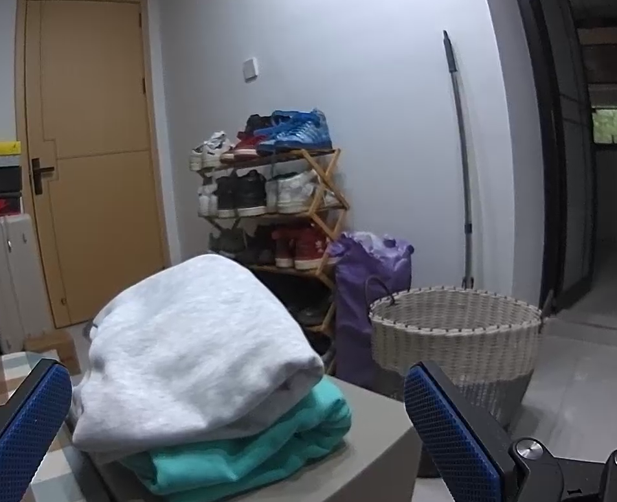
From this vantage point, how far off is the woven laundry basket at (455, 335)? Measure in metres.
0.829 metres
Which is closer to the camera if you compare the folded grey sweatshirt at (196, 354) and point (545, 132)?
The folded grey sweatshirt at (196, 354)
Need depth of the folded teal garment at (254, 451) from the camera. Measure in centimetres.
36.4 centimetres
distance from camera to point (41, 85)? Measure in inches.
71.7 inches
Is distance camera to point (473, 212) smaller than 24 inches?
No
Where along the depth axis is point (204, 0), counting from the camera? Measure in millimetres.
1933 millimetres
